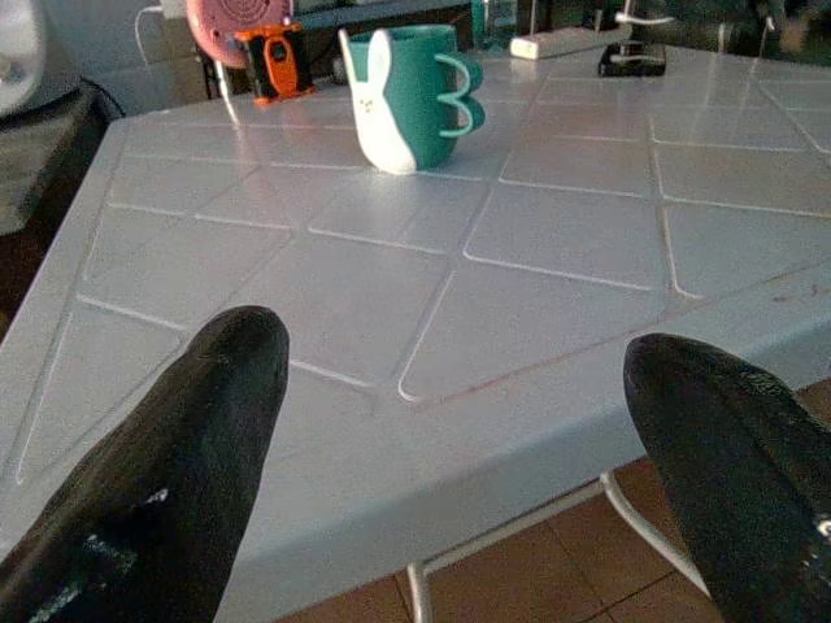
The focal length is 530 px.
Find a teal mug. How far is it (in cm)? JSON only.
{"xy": [410, 96], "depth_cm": 34.7}
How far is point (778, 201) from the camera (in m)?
0.300
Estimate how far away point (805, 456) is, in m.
0.061
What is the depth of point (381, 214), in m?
0.341
